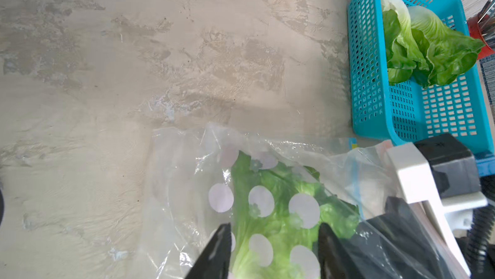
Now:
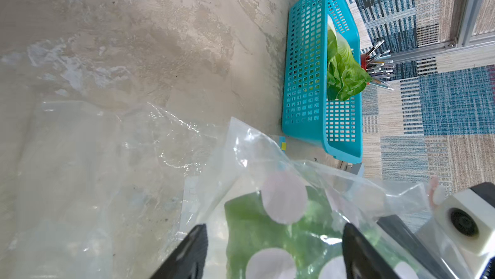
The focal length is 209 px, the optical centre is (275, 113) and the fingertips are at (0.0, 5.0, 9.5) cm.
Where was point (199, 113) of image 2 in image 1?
[257, 124]
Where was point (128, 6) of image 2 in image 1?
[197, 60]
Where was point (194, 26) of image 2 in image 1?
[245, 58]
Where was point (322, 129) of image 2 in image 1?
[386, 123]
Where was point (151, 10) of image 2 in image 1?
[212, 57]
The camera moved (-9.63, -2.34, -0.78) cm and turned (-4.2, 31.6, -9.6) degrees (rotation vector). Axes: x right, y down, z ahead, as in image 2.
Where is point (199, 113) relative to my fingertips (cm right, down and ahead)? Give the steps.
In image 1: (257, 124)
Lens distortion: small
Corrected for the turn = (257, 124) rotated by (4.2, -31.6, 9.6) degrees = (120, 94)
Shift in x = 120 - 199 = -79 px
Pixels from centre = 120 - 275 = -155 px
Depth = (focal length * move right - pixels from centre * move ahead) / shift = (209 * (-9.63) - (-155) * (-0.78)) / (-79) = (-2012.67 - 120.9) / (-79) = -2133.57 / (-79) = 27.0 cm
Right of the camera = (x - centre x) * depth / focal length = (199 - 275) * 27.0 / 209 = -9.8 cm
Down from the camera = (y - centre y) * depth / focal length = (113 - 113) * 27.0 / 209 = 0.0 cm
From the fingertips = (right, down, depth) - fingertips = (-9.8, 0.0, 27.0) - (0.0, 5.0, 9.5) = (-9.8, -5.0, 17.5) cm
If I closed now, would that point be between the fingertips? no
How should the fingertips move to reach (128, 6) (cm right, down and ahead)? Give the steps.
In image 1: (197, 60)
Lens distortion: small
Corrected for the turn = (197, 60) rotated by (4.2, -31.6, 9.6) degrees = (22, -21)
Shift in x = 22 - 128 = -106 px
Pixels from centre = 22 - 275 = -253 px
Depth = (focal length * move right - pixels from centre * move ahead) / shift = (209 * (-9.63) - (-253) * (-0.78)) / (-106) = (-2012.67 - 197.34) / (-106) = -2210.01 / (-106) = 20.8 cm
Right of the camera ≈ -14.5 cm
Down from the camera ≈ -10.0 cm
From the fingertips = (right, down, depth) - fingertips = (-14.5, -10.0, 20.8) - (0.0, 5.0, 9.5) = (-14.5, -15.0, 11.3) cm
If I closed now, would that point be between the fingertips? no
